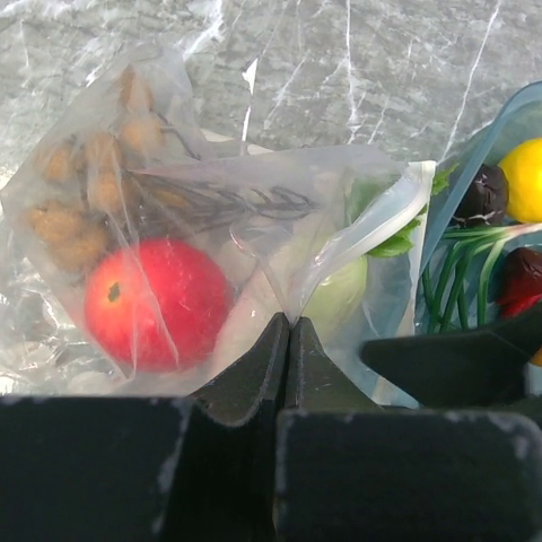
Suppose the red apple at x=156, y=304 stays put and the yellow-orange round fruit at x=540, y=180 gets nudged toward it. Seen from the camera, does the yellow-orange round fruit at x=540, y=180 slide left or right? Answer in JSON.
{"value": "left"}
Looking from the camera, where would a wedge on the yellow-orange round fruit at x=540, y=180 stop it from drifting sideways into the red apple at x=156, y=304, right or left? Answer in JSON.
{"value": "left"}
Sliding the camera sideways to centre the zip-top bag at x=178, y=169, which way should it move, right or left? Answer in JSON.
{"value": "left"}
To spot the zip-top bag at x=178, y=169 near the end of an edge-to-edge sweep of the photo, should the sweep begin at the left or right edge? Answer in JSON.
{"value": "right"}
